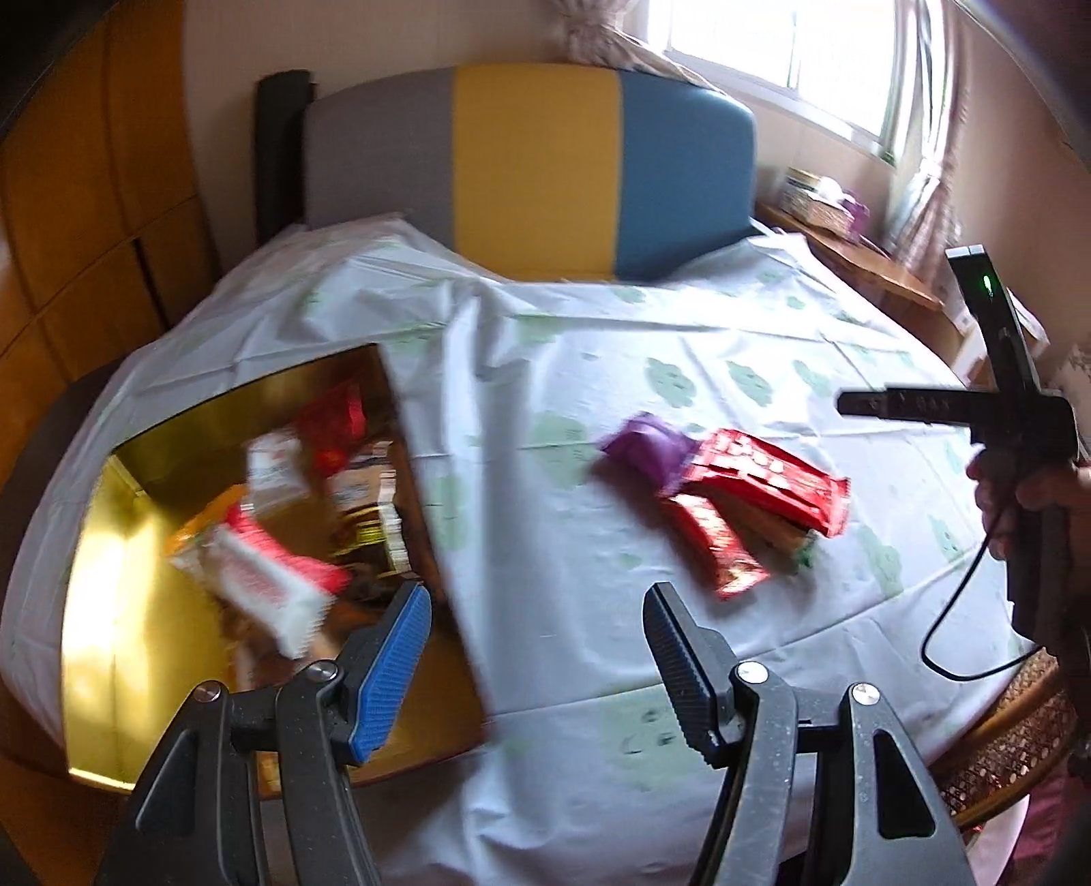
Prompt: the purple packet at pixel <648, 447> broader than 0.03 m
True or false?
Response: true

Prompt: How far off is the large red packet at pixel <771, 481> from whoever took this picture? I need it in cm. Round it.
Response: Roughly 24 cm from the viewpoint.

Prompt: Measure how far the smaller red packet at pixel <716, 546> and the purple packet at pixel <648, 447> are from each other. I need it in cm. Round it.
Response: Roughly 8 cm in a straight line.

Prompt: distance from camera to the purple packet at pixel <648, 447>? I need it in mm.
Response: 259 mm, roughly.

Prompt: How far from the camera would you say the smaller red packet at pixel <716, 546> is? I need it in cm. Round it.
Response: The smaller red packet at pixel <716, 546> sits about 22 cm away.

